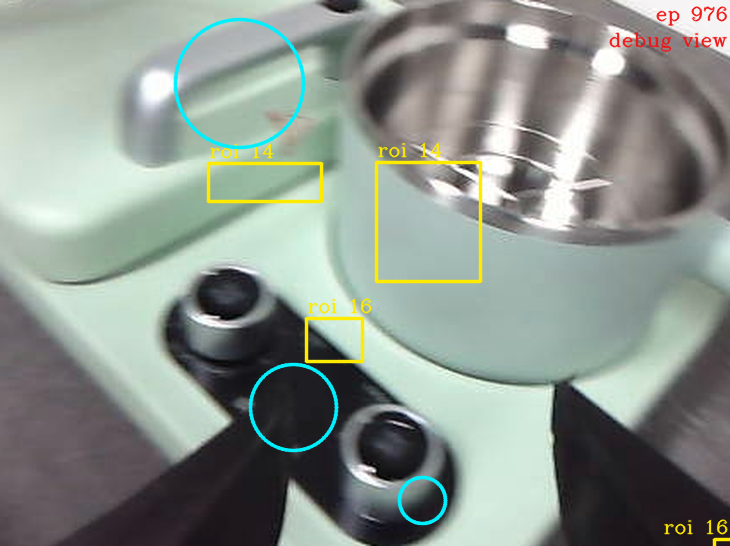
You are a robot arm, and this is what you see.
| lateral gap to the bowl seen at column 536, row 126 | right: 5cm |
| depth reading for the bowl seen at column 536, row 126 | 36cm |
